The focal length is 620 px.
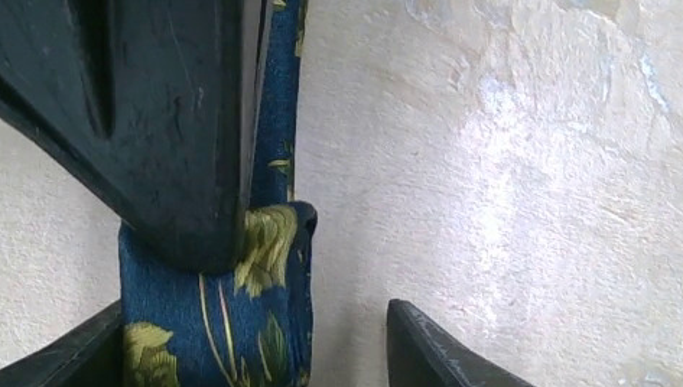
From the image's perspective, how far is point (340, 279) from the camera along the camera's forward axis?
160 mm

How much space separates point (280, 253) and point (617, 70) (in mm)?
113

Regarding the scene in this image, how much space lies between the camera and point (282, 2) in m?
0.155

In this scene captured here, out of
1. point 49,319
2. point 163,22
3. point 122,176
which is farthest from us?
point 49,319

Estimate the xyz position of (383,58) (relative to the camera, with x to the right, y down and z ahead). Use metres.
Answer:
(0.011, -0.036, 0.170)

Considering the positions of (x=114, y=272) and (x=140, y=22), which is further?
(x=114, y=272)

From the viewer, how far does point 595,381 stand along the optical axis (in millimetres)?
164

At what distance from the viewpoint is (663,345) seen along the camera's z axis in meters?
0.167

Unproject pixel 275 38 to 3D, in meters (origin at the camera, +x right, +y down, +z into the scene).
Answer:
(-0.016, -0.038, 0.152)

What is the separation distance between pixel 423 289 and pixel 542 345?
3.4cm

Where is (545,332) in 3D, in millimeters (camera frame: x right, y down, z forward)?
(52, 36, 164)

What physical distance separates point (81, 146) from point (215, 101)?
0.026m

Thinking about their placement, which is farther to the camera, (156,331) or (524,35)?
(524,35)

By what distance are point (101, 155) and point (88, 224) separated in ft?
0.213

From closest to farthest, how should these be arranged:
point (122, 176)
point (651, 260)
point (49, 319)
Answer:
point (122, 176)
point (49, 319)
point (651, 260)

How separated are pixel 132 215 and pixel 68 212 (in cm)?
5.9

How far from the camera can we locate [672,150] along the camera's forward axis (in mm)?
175

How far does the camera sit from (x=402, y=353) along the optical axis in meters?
0.126

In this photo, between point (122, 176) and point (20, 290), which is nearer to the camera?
point (122, 176)

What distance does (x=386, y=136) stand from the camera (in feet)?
0.547

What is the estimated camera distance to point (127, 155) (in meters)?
0.096

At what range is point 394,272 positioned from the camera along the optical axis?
0.531 ft

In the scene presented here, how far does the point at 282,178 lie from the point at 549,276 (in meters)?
0.076
